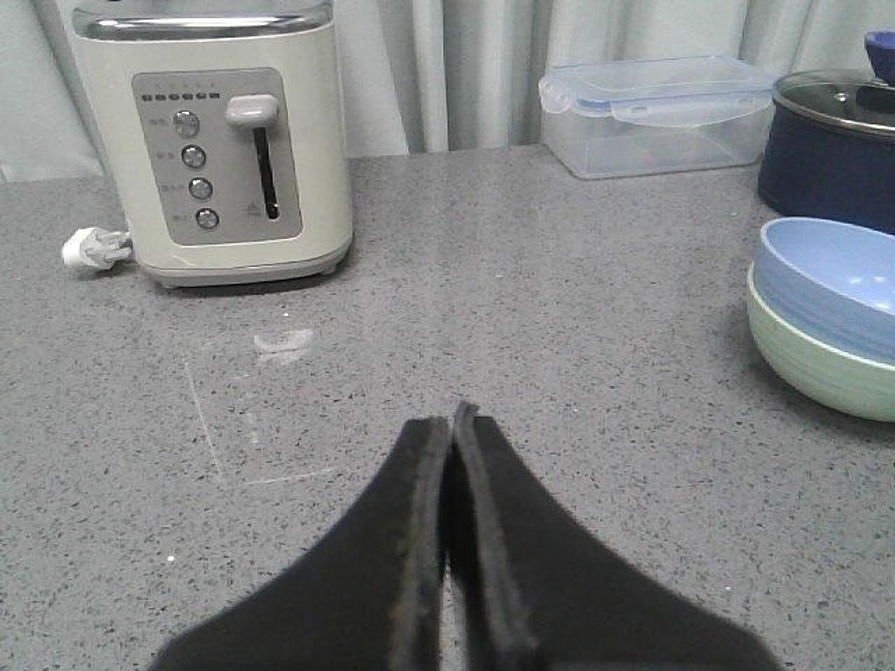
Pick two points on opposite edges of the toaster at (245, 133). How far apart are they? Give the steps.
True size ≈ 14.3 cm
Opposite edges: (103, 148), (341, 124)
Size in pixels = sqrt((341 - 103)^2 + (148 - 124)^2) = 239 px
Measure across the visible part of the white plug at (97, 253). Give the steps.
True size ≈ 3.1 cm
Opposite edges: (97, 227), (97, 269)
Size in pixels = 269 - 227 = 42 px
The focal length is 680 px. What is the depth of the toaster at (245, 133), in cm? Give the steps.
Distance = focal length * true size / size in pixels = 680 * 14.3 / 239 = 40.7 cm
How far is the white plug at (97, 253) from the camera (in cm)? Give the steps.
Distance = focal length * true size / size in pixels = 680 * 3.1 / 42 = 50.2 cm
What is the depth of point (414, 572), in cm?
7.3
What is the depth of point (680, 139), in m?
0.629
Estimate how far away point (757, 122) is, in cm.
63.7
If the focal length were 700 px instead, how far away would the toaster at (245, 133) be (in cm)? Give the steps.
Distance = focal length * true size / size in pixels = 700 * 14.3 / 239 = 41.9 cm
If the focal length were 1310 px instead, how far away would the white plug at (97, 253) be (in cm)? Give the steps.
Distance = focal length * true size / size in pixels = 1310 * 3.1 / 42 = 96.7 cm
